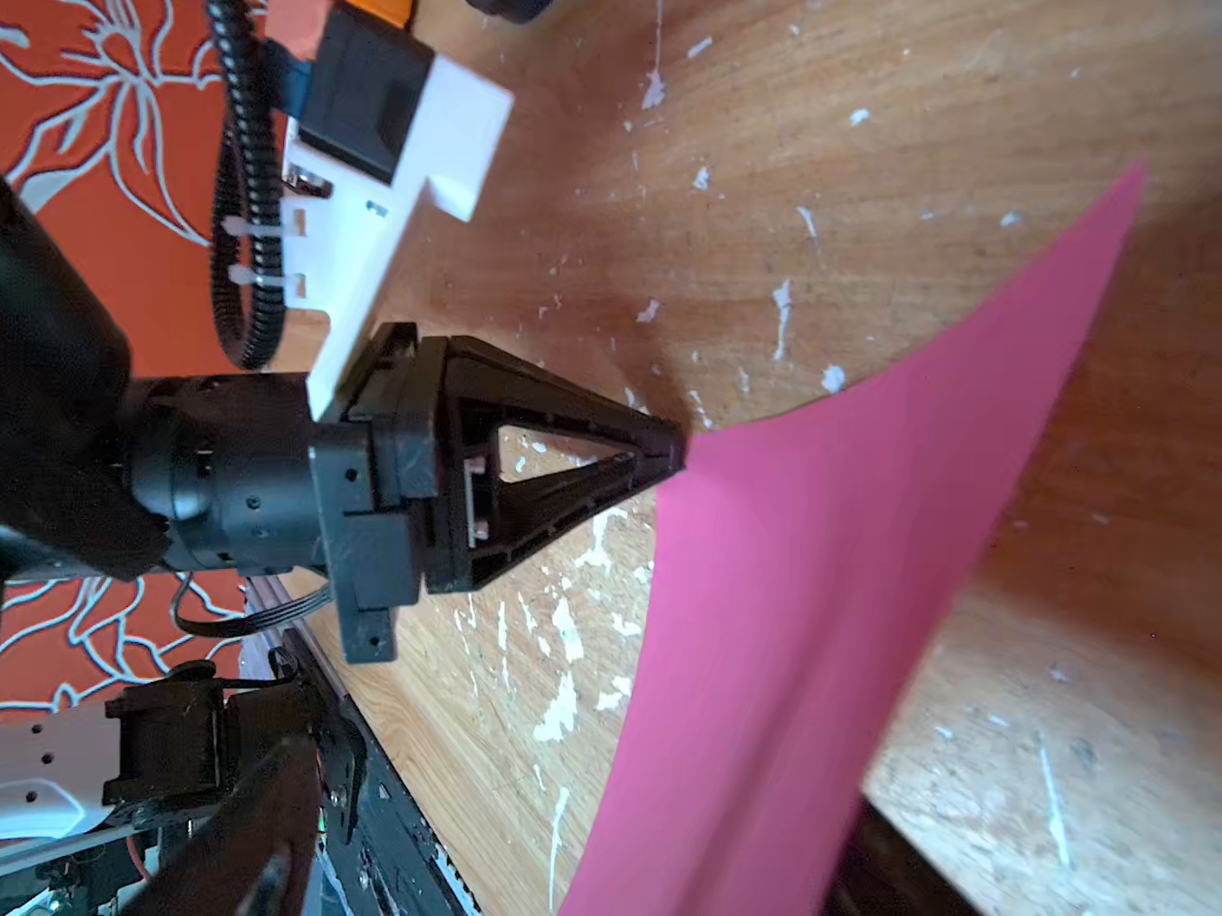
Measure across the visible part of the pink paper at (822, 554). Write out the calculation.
Real size ≈ 8.4 cm
Edge pixels: (667, 484), (945, 610)
Apparent size = sqrt((945 - 667)^2 + (610 - 484)^2) = 305 px
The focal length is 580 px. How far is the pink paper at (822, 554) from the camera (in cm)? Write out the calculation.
Depth = focal length * real size / apparent size = 580 * 8.4 / 305 = 16.0 cm
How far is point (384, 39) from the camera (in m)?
0.13
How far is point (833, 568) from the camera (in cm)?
15.5
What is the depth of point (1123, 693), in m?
0.11
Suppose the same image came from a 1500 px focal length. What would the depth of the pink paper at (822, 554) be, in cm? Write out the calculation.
Depth = focal length * real size / apparent size = 1500 * 8.4 / 305 = 41.3 cm
